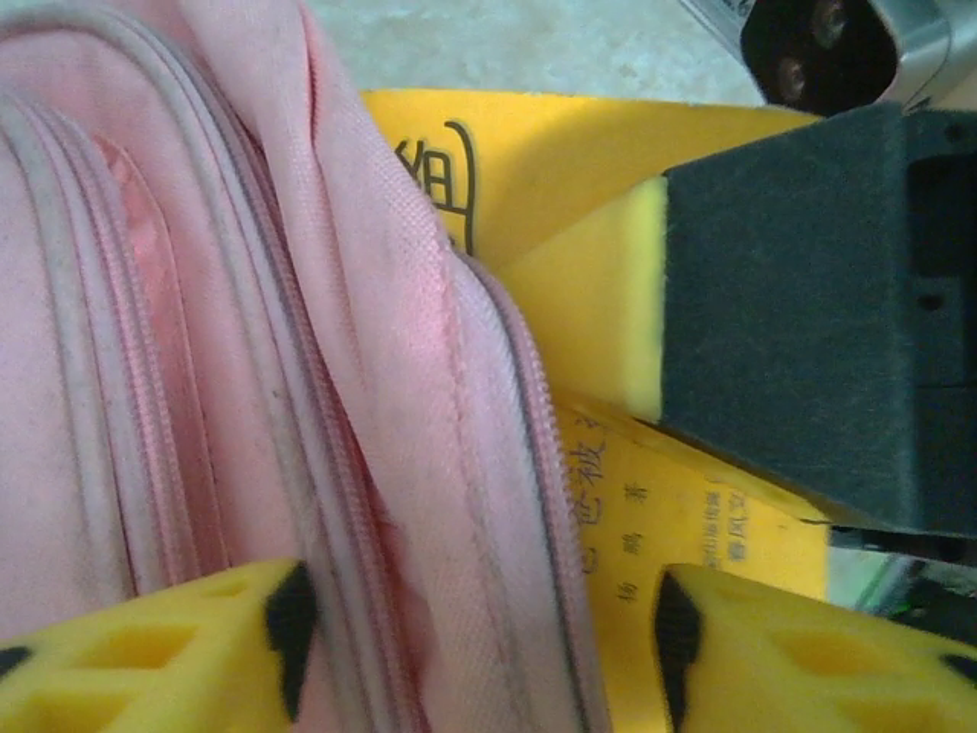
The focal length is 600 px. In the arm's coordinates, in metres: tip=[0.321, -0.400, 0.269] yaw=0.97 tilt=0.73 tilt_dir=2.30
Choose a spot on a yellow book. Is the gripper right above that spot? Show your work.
Yellow book: pixel (701, 535)
Going straight down, the gripper lands at: (483, 590)
Offset right in the picture ≈ 0.036 m
Offset up in the picture ≈ 0.009 m
Picture right, in the arm's axes = (cos(yaw), sin(yaw)) = (cos(0.97), sin(0.97)) = (0.565, 0.825)
Picture up, in the arm's axes = (-sin(yaw), cos(yaw)) = (-0.825, 0.565)
Move = offset right × picture right + offset up × picture up = 0.036 × (0.565, 0.825) + 0.009 × (-0.825, 0.565) = (0.013, 0.035) m
Goal = tip + move = (0.321, -0.400) + (0.013, 0.035) = (0.334, -0.365) m
Distance to move = √(0.013² + 0.035²) = 0.037 m
Lined up (within 0.02 m)? 0.037 ≥ 0.02, so no
